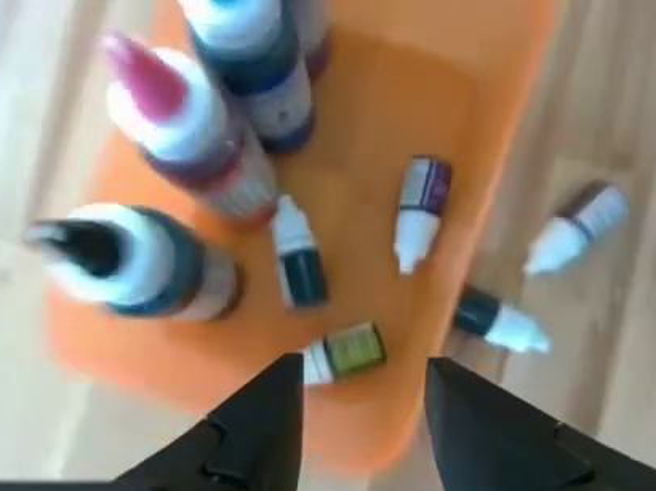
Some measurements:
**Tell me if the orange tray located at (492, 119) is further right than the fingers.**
yep

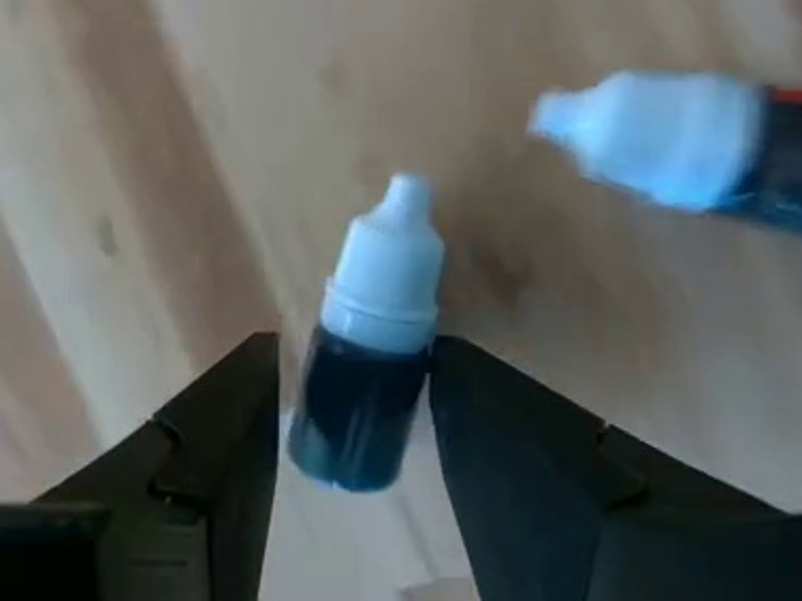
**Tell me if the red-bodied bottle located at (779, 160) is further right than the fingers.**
yep

